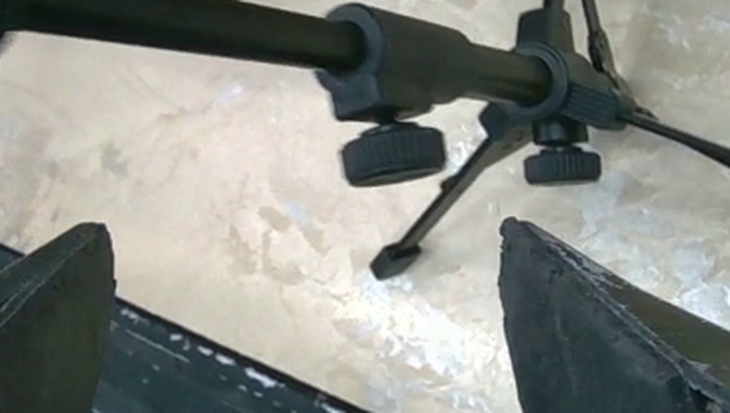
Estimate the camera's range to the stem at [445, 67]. about 7.2 inches
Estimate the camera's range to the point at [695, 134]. about 11.3 inches
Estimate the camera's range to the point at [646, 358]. about 3.5 inches
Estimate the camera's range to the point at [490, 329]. about 13.1 inches
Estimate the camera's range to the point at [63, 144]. about 19.0 inches
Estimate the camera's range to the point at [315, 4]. about 14.7 inches
